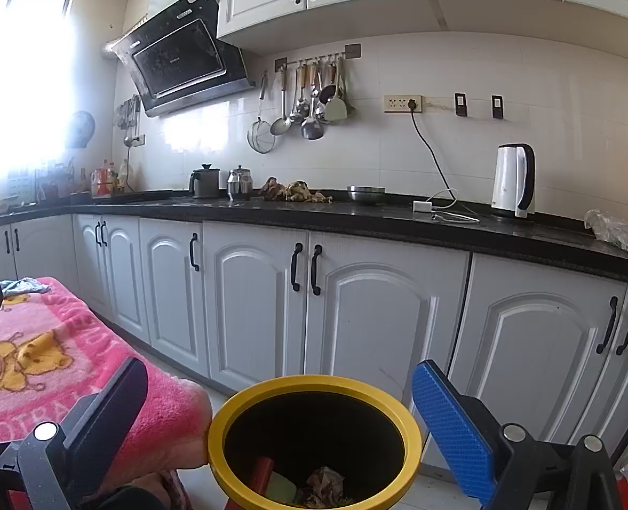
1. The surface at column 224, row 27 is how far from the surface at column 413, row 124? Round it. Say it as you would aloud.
Three feet.
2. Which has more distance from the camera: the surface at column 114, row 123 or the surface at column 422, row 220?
The surface at column 114, row 123.
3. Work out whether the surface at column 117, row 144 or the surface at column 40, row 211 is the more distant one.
The surface at column 117, row 144.
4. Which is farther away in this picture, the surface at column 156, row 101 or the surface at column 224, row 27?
The surface at column 156, row 101.
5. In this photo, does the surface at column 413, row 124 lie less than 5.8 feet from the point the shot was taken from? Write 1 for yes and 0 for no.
1
